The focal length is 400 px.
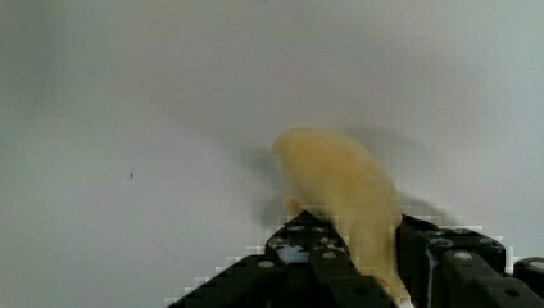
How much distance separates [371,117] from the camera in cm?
17.9

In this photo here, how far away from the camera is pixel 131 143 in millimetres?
181

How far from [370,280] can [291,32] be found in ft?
0.393

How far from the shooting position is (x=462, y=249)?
12.2 cm

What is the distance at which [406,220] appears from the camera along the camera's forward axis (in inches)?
6.15

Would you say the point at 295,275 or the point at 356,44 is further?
the point at 356,44

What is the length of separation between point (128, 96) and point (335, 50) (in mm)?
96

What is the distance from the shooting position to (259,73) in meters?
0.180

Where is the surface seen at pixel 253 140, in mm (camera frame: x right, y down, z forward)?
(-11, -4, 181)

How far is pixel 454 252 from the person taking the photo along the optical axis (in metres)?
0.119

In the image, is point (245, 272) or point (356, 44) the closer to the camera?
point (245, 272)

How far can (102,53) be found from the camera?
177 mm

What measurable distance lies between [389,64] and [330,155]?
0.170 feet

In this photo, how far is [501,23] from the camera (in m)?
0.172

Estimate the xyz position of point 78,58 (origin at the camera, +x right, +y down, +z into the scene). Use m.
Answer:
(-0.089, -0.041, 0.177)

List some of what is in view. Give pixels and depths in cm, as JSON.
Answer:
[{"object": "Banana", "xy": [340, 186], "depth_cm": 15.4}]
